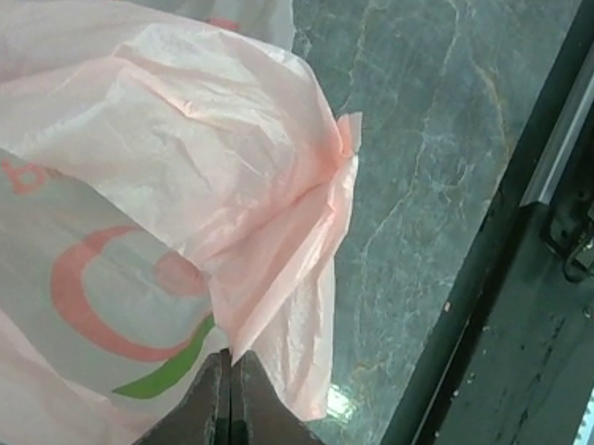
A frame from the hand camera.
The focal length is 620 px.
Q: Which is further off, the spot at column 213, row 422 or the spot at column 300, row 2?
A: the spot at column 300, row 2
Q: Depth to the spot at column 420, row 5, please. Report lengths in centimetres.
A: 48.9cm
Q: The spot at column 559, row 27 or the spot at column 477, row 281: which one is farther away from the camera?
A: the spot at column 559, row 27
Q: Give the depth of the spot at column 537, row 32 relative to the camera. Report lengths in centimetres.
A: 54.2cm
Q: the depth at the spot at column 444, row 271? Report lengths in centimetres.
A: 45.2cm
